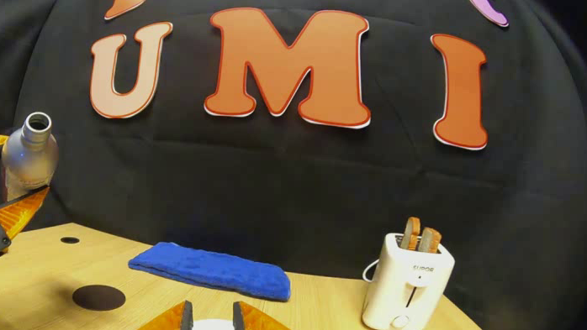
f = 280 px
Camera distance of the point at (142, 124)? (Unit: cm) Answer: 64.7 centimeters
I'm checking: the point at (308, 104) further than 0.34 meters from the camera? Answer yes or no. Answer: yes
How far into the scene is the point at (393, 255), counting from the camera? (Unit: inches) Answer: 15.7 inches
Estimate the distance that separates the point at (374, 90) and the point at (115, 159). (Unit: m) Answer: 0.725 meters
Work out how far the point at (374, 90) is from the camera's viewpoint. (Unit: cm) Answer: 56.5 centimeters
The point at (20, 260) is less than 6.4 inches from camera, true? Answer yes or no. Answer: no
